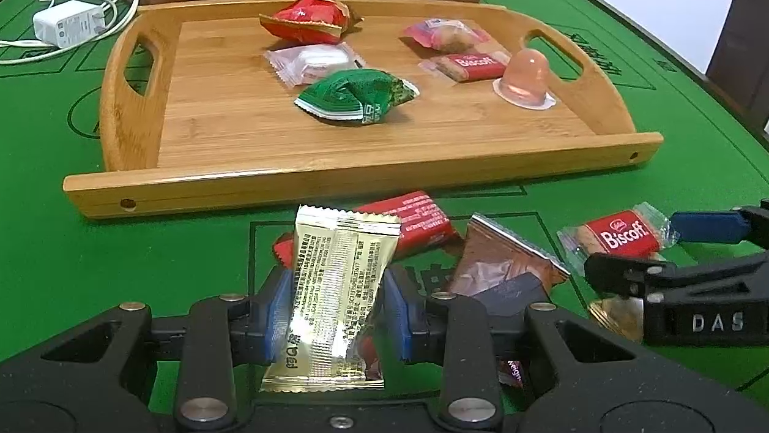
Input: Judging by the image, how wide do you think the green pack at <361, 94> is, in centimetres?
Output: 3.3 cm
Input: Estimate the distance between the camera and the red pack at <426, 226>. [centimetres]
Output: 20.7 cm
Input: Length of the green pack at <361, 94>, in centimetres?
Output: 6.3 cm
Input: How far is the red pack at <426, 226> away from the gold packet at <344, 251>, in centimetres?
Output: 7.2 cm
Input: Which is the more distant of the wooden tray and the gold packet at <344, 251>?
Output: the wooden tray
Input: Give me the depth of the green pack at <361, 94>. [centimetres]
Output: 26.4 cm
